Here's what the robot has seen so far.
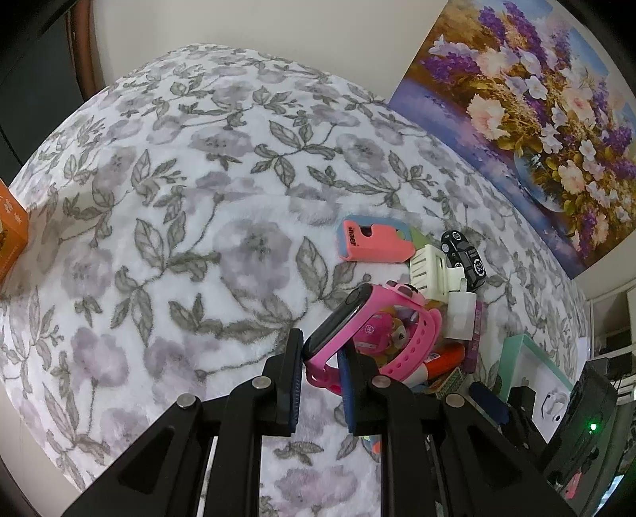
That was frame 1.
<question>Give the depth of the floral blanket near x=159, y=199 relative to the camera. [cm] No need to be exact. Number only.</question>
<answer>19</answer>
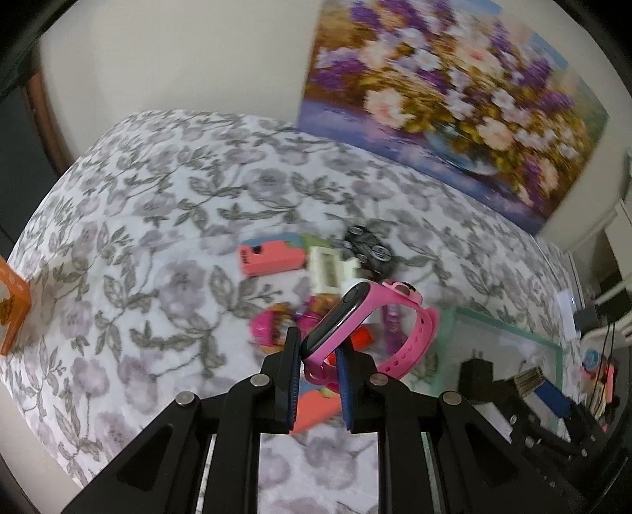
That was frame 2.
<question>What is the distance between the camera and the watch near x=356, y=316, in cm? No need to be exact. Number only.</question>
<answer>10</answer>
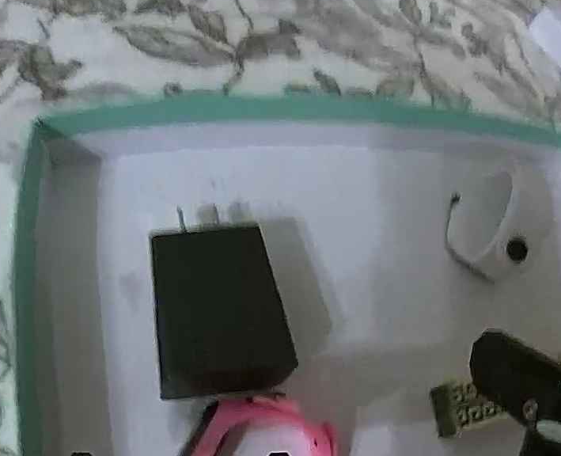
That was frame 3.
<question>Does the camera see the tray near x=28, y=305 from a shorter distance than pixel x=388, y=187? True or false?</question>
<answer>True.</answer>
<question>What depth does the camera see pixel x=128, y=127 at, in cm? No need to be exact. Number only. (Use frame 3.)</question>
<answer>18</answer>
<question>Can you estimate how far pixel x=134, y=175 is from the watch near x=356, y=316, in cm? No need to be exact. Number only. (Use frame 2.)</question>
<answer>42</answer>
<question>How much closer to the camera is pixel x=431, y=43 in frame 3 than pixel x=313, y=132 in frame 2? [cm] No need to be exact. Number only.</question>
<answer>11</answer>
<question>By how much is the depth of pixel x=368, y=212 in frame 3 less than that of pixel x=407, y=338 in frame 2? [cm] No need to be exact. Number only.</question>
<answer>4</answer>
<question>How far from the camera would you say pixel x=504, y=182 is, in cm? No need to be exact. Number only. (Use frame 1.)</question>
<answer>32</answer>
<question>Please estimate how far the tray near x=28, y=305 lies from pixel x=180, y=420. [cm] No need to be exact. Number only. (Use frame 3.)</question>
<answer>6</answer>
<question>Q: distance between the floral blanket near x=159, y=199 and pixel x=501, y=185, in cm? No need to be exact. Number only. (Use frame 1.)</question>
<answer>52</answer>
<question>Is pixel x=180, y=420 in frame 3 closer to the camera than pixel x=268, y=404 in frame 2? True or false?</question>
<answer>False.</answer>
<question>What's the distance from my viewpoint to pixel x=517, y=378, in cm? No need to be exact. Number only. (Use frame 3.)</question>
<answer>11</answer>
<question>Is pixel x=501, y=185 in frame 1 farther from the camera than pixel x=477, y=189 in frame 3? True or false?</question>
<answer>True.</answer>
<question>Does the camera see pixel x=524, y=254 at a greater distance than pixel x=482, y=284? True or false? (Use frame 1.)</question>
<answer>True.</answer>
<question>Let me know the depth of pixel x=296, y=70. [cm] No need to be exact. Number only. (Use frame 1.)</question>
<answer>32</answer>
